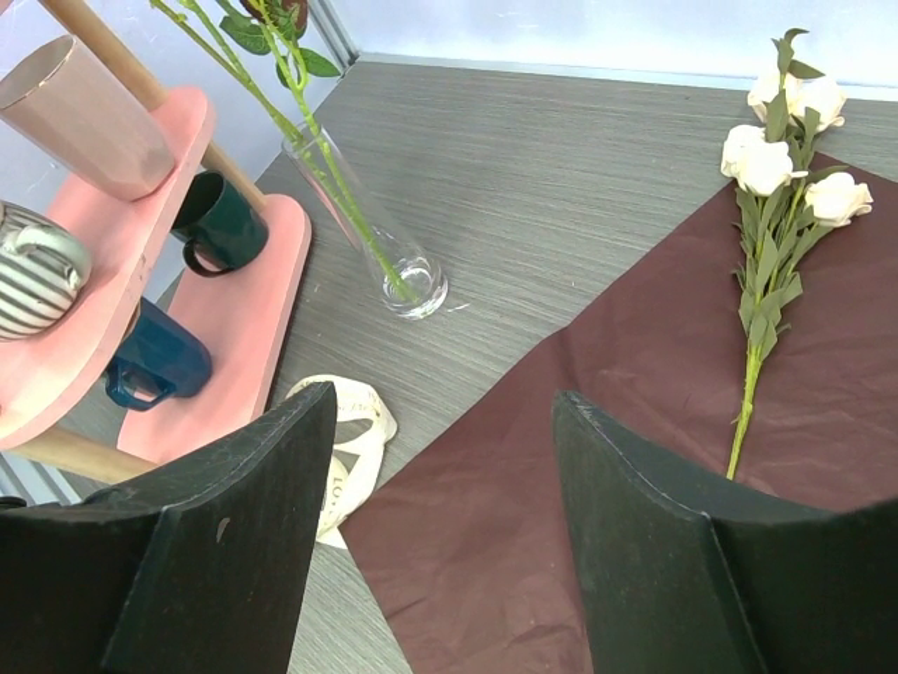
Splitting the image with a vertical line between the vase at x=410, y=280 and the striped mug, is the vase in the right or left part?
right
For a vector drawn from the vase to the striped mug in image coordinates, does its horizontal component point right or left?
left
